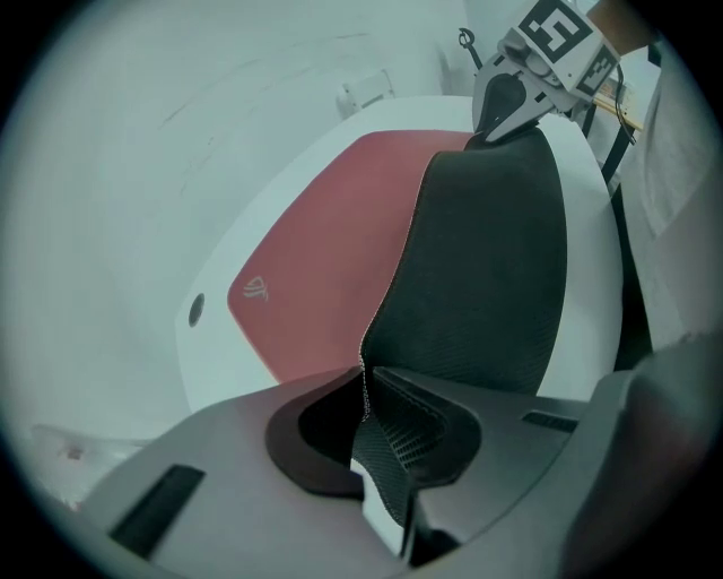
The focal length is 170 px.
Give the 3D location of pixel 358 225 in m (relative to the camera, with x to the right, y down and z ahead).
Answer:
(-0.004, -0.065, 0.173)

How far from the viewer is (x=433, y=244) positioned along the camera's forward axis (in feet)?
0.436

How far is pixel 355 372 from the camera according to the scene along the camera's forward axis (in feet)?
0.333

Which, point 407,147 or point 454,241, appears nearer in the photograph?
point 454,241

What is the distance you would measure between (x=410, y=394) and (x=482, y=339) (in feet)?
0.228

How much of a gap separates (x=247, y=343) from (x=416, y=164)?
30.0 centimetres

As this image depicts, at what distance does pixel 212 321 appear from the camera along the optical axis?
212 millimetres

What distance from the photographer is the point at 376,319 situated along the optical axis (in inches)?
5.02

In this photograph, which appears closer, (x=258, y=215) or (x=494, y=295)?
(x=494, y=295)

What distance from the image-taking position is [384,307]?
0.128 metres

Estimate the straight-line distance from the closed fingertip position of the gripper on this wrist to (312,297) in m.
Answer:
0.084

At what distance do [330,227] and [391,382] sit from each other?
0.545 feet

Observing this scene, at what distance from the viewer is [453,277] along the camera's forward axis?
0.121m

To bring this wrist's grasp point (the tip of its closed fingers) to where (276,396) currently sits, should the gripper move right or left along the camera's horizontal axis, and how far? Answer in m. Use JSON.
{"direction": "left", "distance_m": 0.048}

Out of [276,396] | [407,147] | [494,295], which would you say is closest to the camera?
[276,396]

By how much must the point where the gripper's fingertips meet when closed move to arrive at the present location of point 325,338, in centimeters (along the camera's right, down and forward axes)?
(-3.8, -1.1, 2.5)

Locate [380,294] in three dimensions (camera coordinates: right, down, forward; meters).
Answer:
(0.014, 0.006, 0.134)

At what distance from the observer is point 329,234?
0.183 metres

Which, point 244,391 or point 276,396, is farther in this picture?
point 244,391

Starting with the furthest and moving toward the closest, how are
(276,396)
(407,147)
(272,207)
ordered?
(272,207) > (407,147) > (276,396)

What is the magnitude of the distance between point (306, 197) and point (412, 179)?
157mm

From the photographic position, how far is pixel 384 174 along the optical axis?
0.649ft

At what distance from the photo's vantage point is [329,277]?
159 millimetres

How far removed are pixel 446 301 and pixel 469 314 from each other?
0.019 meters

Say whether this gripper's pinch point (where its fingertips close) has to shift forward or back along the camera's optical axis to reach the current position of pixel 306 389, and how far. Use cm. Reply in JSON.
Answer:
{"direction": "back", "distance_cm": 3.6}

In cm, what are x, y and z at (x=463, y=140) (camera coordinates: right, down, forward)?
(14.8, -21.4, 18.2)

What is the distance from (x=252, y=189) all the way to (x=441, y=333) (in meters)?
0.597
